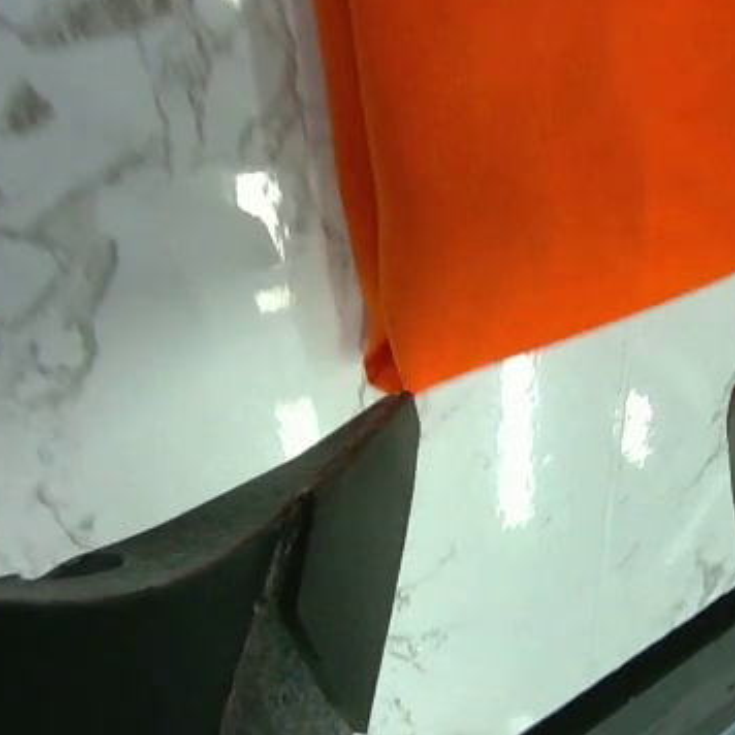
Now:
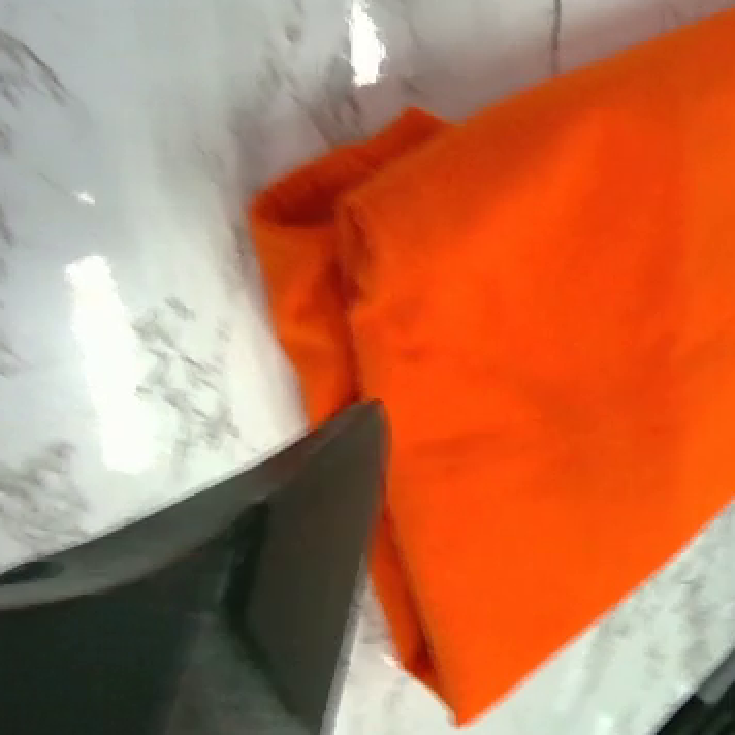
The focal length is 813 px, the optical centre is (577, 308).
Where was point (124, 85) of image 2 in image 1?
out of view
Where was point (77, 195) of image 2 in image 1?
out of view
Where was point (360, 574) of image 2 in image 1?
on the gripper
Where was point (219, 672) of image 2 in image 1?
on the gripper
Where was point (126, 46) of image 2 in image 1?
out of view
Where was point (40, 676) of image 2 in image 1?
on the gripper
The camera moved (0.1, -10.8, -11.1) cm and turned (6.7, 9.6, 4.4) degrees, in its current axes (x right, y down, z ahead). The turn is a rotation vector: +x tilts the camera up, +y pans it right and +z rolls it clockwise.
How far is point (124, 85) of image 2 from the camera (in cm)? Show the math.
Same point in image 1: out of view, so can't triangulate
Depth by eye ≈ 15.4 cm
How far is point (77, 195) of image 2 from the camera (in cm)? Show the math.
Same point in image 1: out of view, so can't triangulate
Depth by eye ≈ 15.5 cm
